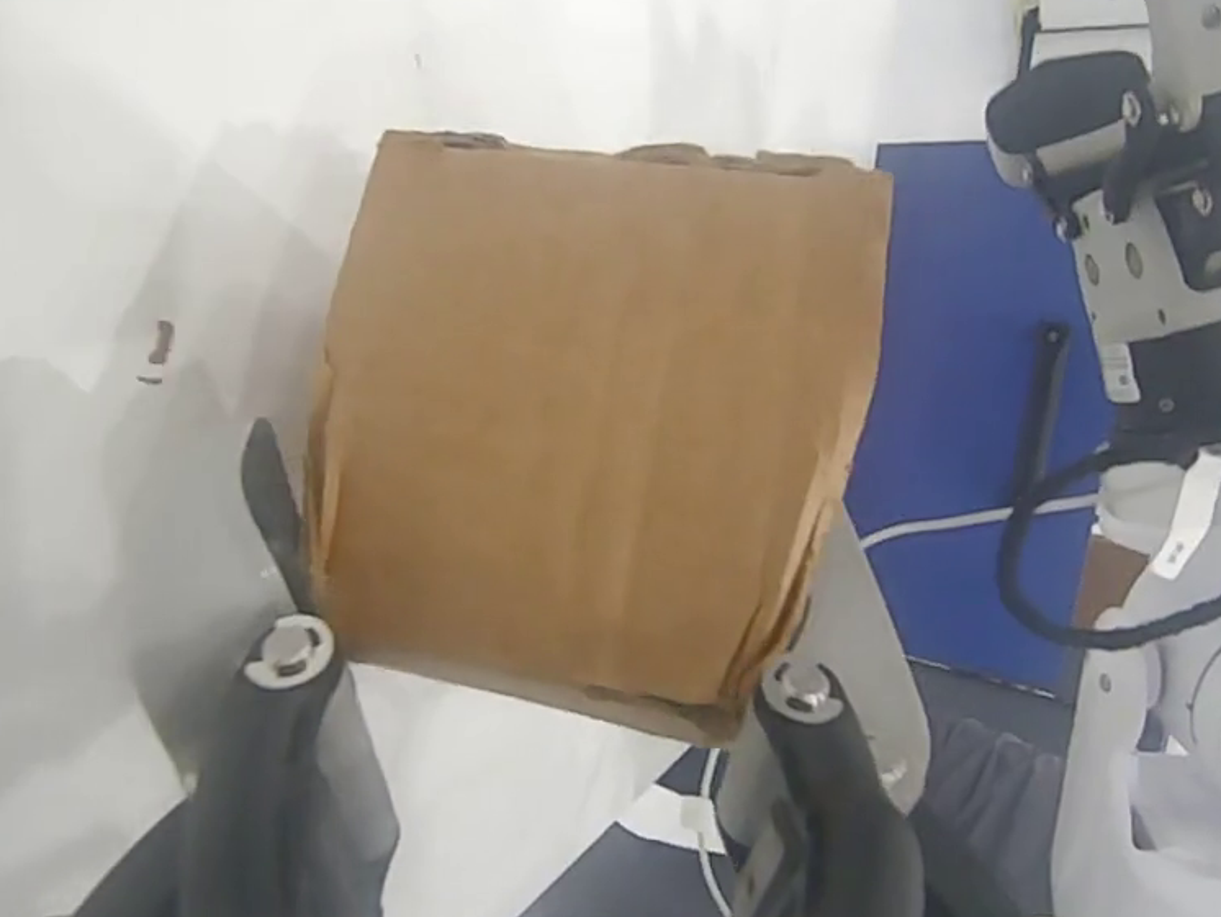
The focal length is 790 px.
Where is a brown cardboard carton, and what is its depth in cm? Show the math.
Position in the image: (598, 426)
Edge pixels: (323, 346), (849, 470)
Size in pixels = sqrt((849 - 323)**2 + (470 - 346)**2) = 540 px
Actual size ~ 7.9 cm
Depth = focal length * actual size / size in pixels = 790 * 7.9 / 540 = 11.6 cm
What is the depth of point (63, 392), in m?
0.13
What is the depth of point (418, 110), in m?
0.18
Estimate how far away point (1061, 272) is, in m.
0.56
